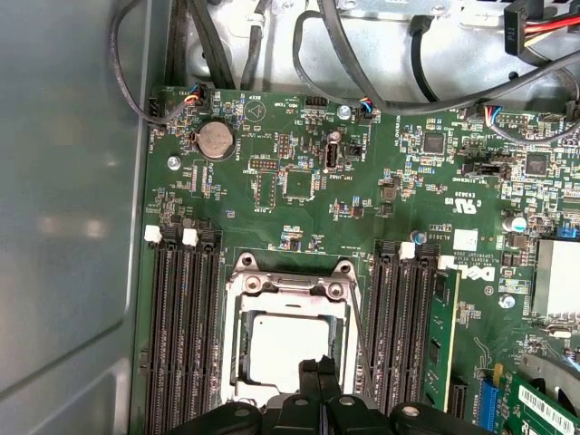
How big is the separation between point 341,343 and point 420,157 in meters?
0.114

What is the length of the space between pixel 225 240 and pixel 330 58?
125 millimetres

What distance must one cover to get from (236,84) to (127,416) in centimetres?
20.8

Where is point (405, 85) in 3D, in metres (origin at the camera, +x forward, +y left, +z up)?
(0.213, -0.070, 0.082)

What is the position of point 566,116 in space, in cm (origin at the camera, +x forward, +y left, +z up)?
(19.6, -15.4, 5.9)

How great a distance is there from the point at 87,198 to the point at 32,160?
0.036m

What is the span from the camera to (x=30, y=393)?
0.429 ft

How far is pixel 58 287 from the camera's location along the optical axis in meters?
0.141

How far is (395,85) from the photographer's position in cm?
21.3

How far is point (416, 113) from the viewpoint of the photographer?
19.3cm

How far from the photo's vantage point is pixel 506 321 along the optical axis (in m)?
0.202

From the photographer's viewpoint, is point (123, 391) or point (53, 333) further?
point (123, 391)

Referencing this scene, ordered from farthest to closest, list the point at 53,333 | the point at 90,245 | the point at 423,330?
the point at 423,330 > the point at 90,245 > the point at 53,333

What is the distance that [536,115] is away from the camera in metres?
0.199

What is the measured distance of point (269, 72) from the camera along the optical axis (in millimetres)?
217

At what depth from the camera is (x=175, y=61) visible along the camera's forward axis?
0.219 m

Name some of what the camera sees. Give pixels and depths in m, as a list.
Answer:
- green motherboard (299, 181): 0.203 m
- cpu cover (290, 288): 0.200 m

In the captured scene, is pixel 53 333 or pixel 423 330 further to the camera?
pixel 423 330
